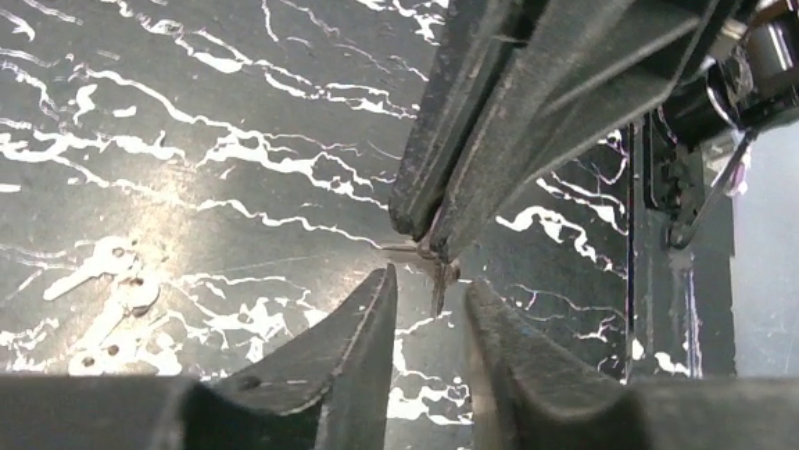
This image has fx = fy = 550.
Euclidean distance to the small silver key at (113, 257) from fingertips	21 cm
